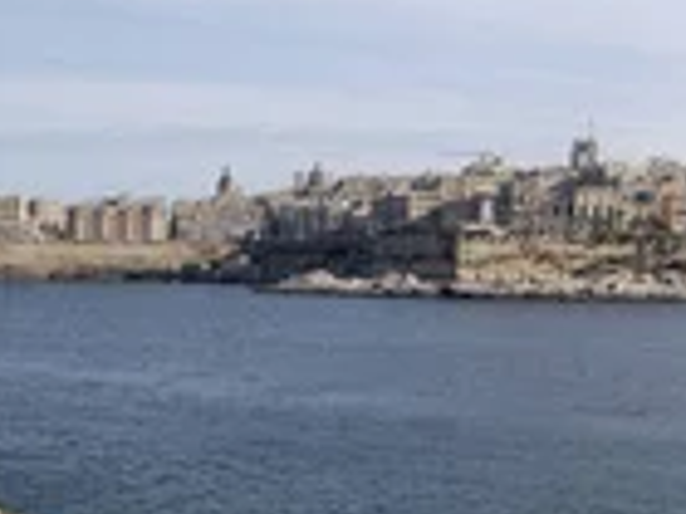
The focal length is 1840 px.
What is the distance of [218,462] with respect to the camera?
24160mm

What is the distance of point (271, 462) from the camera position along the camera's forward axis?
2418 cm

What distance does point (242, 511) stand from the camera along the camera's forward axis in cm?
1965

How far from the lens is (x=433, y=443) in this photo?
27.0 m

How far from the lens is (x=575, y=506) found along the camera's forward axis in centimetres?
2027
